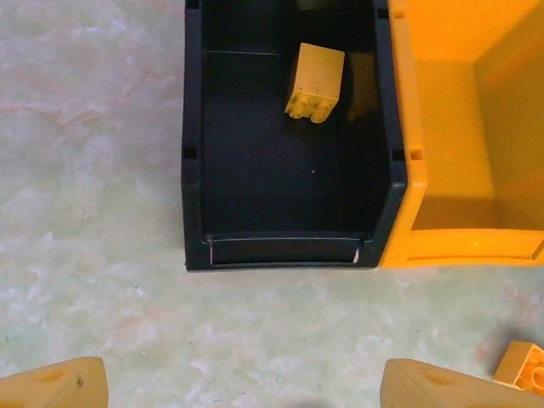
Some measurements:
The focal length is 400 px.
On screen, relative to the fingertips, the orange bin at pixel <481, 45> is higher.
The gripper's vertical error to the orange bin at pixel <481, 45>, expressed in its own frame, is 1.8 inches up.
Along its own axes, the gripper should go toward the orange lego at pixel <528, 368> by 7.4 inches right and 5.4 inches down.
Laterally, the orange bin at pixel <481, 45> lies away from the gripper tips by 6.9 inches right.
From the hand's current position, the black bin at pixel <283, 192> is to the right.
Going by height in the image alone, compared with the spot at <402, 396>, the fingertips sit higher.
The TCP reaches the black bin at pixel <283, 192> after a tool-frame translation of 1.1 inches right, 1.8 inches down and 7.6 inches forward.
